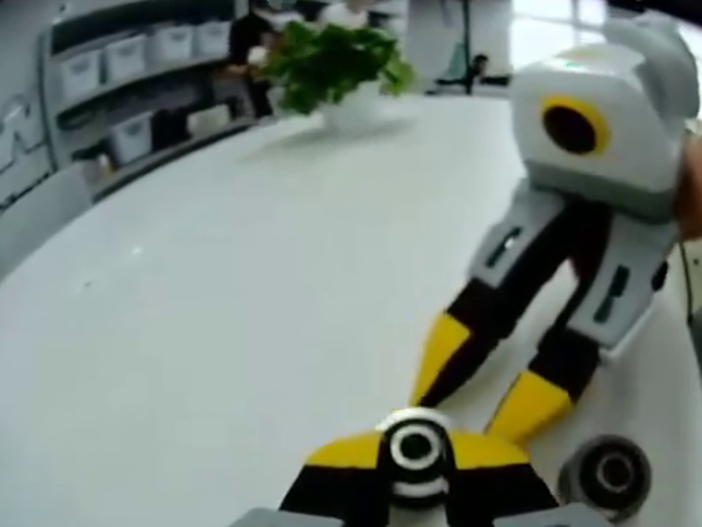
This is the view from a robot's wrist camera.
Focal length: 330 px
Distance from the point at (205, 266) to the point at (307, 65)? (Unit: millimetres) Straight line: 524 mm.
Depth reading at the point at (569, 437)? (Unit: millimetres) Its depth is about 112 mm.
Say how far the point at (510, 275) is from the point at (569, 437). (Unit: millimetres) Approximately 85 mm.
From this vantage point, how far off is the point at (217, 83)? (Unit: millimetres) Roughly 2294 mm from the viewpoint.
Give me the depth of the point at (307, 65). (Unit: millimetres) I'd estimate 606 mm.
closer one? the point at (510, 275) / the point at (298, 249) Pretty sure it's the point at (510, 275).
